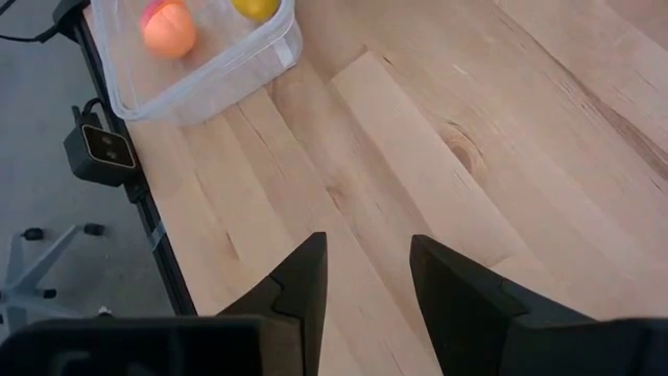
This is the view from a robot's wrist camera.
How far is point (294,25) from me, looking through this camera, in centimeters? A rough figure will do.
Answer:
approx. 26 cm
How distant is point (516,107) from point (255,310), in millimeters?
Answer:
approx. 239 mm
